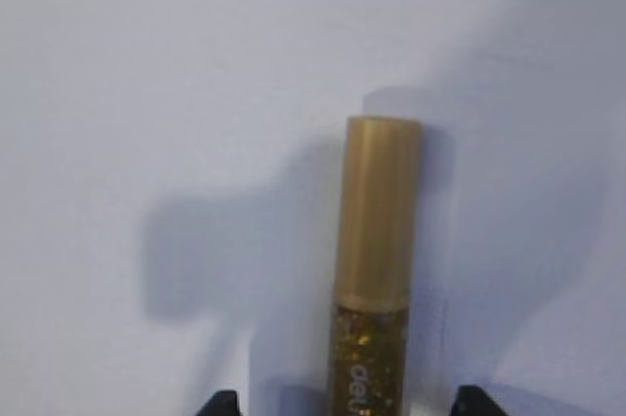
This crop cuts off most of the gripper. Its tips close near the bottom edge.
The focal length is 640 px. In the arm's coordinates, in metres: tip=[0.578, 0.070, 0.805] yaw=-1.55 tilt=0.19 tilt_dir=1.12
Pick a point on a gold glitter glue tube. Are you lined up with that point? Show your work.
Gold glitter glue tube: pixel (370, 313)
Going straight down, the gripper lands at: (342, 407)
Error right in the picture: about 0.005 m
Error up in the picture: about 0.022 m
Picture right, in the arm's axes = (cos(yaw), sin(yaw)) = (cos(-1.55), sin(-1.55)) = (0.021, -1.000)
Picture up, in the arm's axes = (-sin(yaw), cos(yaw)) = (1.000, 0.021)
Move = error right * picture right + error up * picture up = 0.005 * (0.021, -1.000) + 0.022 * (1.000, 0.021) = (0.022, -0.005) m
New position = tip + move = (0.578, 0.070) + (0.022, -0.005) = (0.600, 0.065) m
Length of the move = sqrt(0.022^2 + (-0.005)^2) = 0.023 m
Lined up (within 0.02 m)? 0.023 >= 0.02, so no
